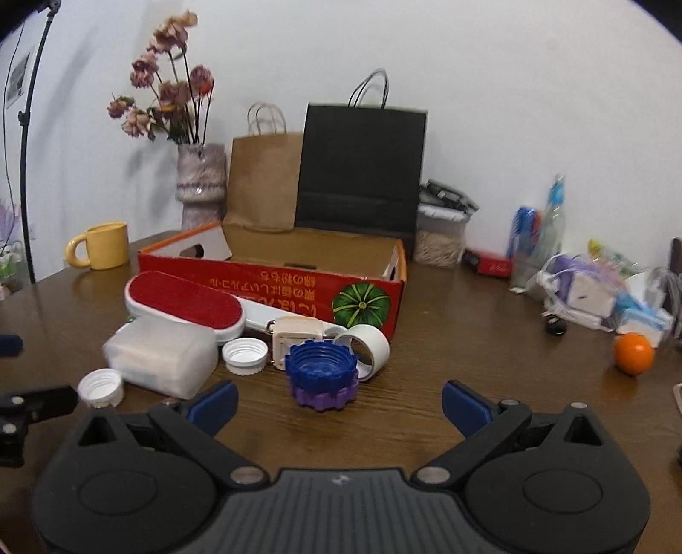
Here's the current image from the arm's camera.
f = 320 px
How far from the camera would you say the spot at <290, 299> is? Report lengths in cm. Roughly 33.0 cm.
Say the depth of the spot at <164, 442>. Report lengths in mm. 74 mm from the camera.
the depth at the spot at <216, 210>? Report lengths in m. 0.736 m or so.
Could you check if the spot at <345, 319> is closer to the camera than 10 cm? No
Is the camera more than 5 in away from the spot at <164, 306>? Yes
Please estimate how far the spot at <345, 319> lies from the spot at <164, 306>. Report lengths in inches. 7.2 in
